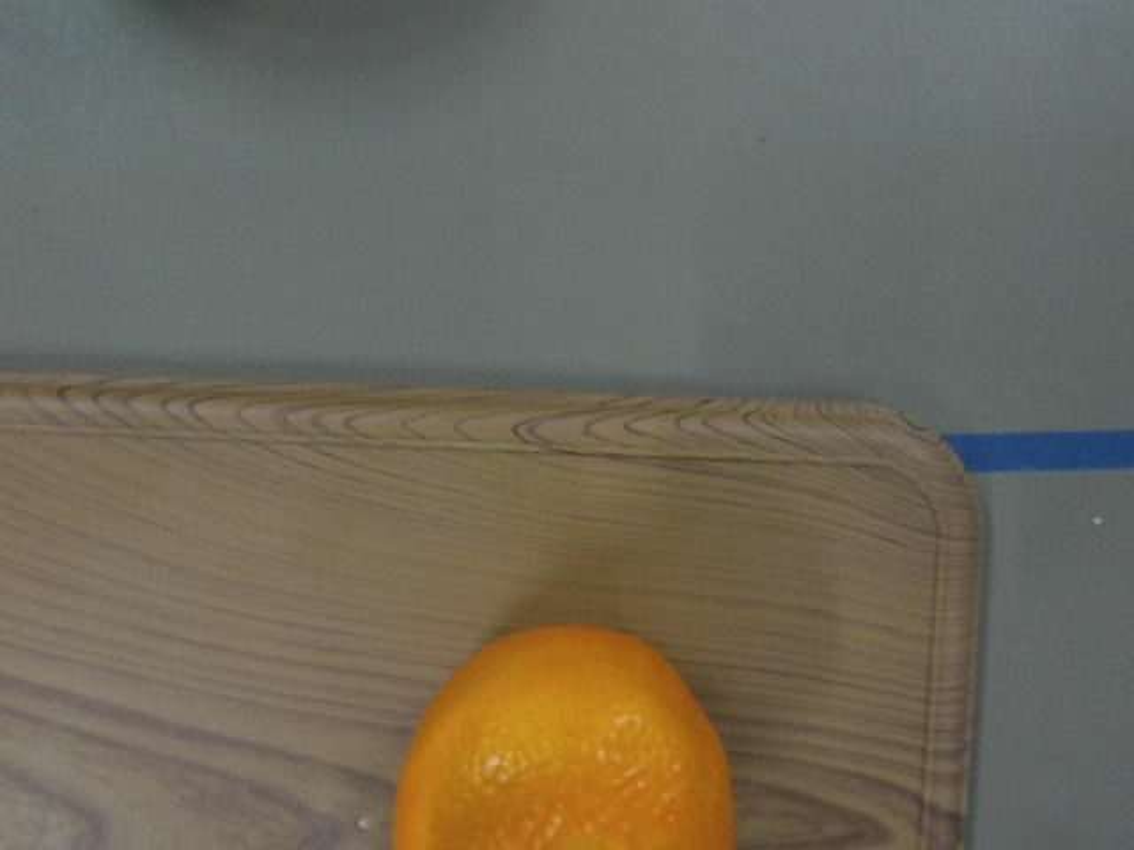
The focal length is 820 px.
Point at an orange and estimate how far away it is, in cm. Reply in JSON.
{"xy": [564, 739], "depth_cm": 15.8}
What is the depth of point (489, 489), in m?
0.203
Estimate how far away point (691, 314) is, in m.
0.214
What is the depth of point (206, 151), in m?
0.215
